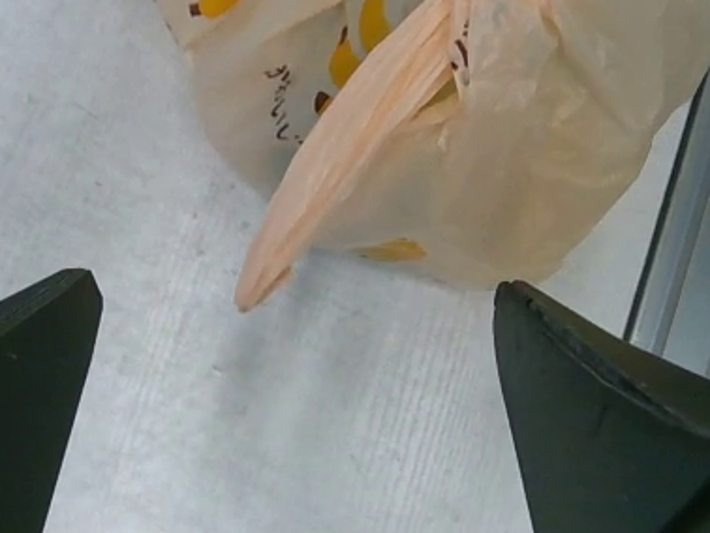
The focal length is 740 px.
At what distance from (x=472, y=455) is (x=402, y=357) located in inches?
2.24

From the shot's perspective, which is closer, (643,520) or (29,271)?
(643,520)

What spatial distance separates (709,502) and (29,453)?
9.7 centimetres

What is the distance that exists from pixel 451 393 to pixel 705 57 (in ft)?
0.613

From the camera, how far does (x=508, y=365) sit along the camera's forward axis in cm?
14.3

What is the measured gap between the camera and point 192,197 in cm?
35.7

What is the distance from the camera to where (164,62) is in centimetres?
35.9

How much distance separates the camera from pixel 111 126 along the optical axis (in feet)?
1.162

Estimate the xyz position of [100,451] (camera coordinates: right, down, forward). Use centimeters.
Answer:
(-11.9, 8.6, 34.5)

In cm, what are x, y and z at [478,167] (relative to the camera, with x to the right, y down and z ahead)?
(3.9, -3.2, 23.8)

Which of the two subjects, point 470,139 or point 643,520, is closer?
point 643,520

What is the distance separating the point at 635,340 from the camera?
1.241 feet

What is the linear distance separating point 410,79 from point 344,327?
165mm

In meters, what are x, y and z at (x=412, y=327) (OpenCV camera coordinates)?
(0.027, 0.029, 0.364)

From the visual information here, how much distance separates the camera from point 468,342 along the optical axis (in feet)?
1.205

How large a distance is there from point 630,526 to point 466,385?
281 mm

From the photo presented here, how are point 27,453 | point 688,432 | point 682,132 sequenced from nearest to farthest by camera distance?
point 688,432 → point 27,453 → point 682,132

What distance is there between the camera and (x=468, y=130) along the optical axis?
22.6 cm

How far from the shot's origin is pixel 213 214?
1.172ft

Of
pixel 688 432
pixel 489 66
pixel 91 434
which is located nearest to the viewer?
pixel 688 432

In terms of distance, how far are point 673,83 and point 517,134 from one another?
0.065m

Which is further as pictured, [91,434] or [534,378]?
[91,434]

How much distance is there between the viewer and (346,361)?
1.180 feet
